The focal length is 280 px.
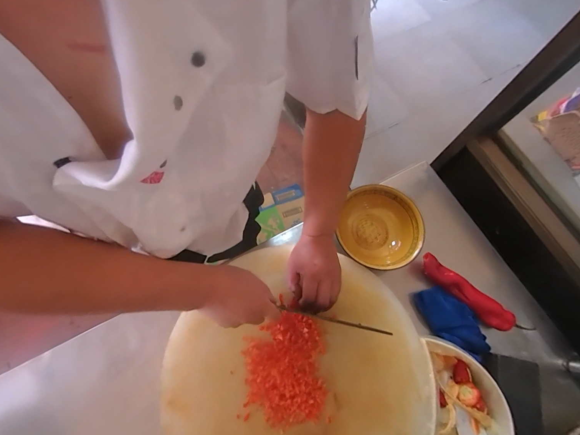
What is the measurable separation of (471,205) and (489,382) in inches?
17.64

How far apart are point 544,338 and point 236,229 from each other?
2.279 feet

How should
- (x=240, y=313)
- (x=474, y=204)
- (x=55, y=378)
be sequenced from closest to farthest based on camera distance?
(x=240, y=313) < (x=55, y=378) < (x=474, y=204)

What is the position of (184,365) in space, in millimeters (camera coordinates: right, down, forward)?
(-186, 261, 485)

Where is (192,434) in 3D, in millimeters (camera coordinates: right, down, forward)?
(-159, 355, 449)

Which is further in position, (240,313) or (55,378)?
(55,378)

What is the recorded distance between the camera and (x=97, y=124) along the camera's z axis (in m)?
0.213

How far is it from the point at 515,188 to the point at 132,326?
2.833 feet

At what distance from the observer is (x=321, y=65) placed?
0.296m

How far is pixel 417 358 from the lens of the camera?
491 millimetres

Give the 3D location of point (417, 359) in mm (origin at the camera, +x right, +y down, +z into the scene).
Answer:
(228, 253, 491)

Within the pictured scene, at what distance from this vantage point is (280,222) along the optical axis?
1.499 meters

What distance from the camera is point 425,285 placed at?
24.45 inches

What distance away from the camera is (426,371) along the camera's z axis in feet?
1.585

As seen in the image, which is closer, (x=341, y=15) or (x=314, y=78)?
(x=341, y=15)

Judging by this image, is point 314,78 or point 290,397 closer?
point 314,78

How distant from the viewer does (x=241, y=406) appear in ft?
1.539

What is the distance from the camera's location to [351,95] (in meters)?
0.323

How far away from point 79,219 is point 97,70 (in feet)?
0.491

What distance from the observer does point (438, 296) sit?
56.5 centimetres

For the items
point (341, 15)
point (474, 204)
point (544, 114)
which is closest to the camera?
point (341, 15)

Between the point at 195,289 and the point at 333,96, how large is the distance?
11.90 inches

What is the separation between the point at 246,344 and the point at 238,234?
20.4cm
